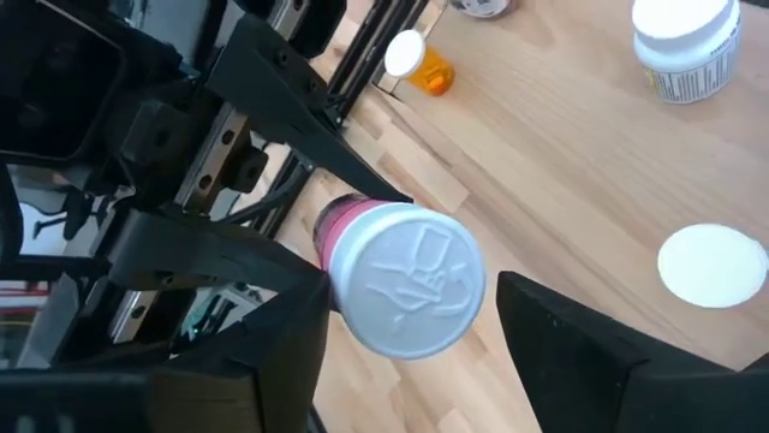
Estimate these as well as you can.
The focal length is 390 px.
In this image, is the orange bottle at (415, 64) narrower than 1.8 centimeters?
no
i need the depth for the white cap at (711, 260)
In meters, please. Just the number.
0.208
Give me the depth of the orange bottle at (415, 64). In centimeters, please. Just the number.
36.8
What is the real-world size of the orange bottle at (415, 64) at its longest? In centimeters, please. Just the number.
7.4
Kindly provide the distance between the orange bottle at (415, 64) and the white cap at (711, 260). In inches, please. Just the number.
10.8
